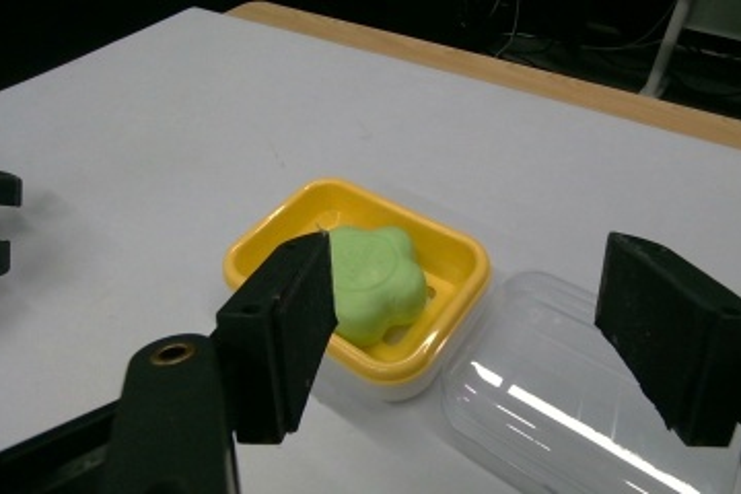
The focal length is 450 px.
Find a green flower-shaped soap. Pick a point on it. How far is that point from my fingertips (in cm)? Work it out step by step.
Where the fingertips would meet: pixel (462, 272), depth ≈ 11.2 cm
Green flower-shaped soap: pixel (377, 278), depth ≈ 21.5 cm
Ahead = object depth - fingertip depth = 21.5 - 11.2 = 10.3 cm
Right of the fingertips ≈ -3.3 cm
Down from the fingertips ≈ 0.9 cm
Straight-line distance = sqrt(ahead^2 + right^2 + down^2) = sqrt(10.3^2 + (-3.3)^2 + 0.9^2) = 10.9 cm
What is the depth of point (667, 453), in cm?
20.0
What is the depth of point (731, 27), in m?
1.351
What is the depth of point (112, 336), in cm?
25.5
